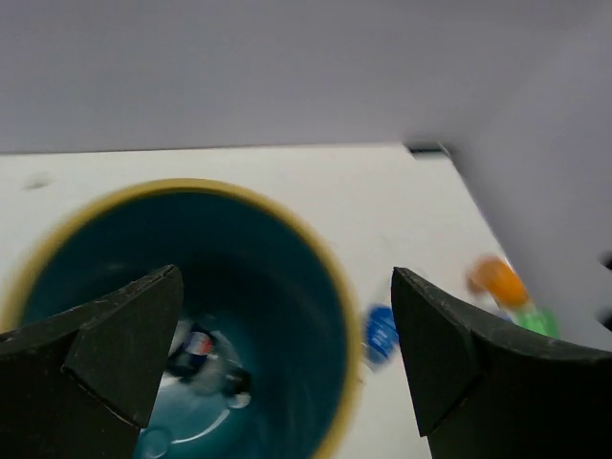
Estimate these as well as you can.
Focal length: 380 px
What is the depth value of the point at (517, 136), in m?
Somewhere near 0.79 m.
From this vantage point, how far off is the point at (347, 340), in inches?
Maybe 12 in.
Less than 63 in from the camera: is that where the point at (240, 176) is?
Yes.
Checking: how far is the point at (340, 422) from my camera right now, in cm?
Estimated at 26 cm.
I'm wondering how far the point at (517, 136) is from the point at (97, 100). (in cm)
79 cm
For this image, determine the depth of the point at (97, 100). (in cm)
About 52 cm.
